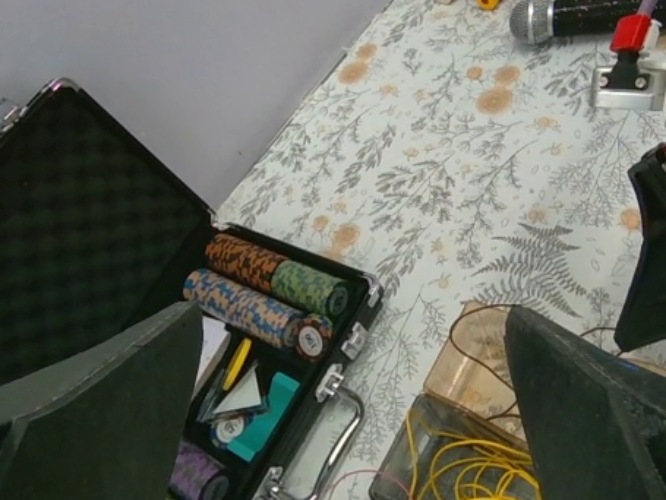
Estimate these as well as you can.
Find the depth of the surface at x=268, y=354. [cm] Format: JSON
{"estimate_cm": 52.8}
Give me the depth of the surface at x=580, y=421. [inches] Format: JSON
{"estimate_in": 3.9}
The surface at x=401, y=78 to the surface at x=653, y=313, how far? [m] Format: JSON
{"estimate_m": 0.454}
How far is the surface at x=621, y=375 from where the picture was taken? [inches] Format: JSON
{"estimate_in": 3.7}
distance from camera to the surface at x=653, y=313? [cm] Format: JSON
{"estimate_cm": 33.5}
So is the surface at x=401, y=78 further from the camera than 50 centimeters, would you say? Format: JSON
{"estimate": true}
